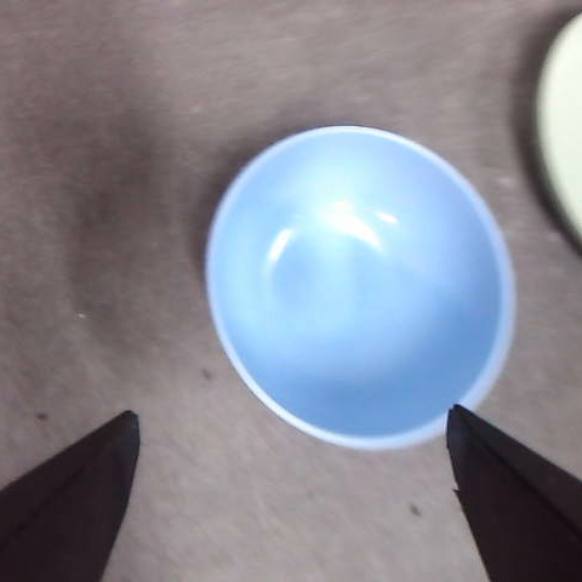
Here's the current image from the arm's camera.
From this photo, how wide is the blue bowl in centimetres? 13.8 centimeters
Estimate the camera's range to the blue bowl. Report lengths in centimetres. 28.0 centimeters
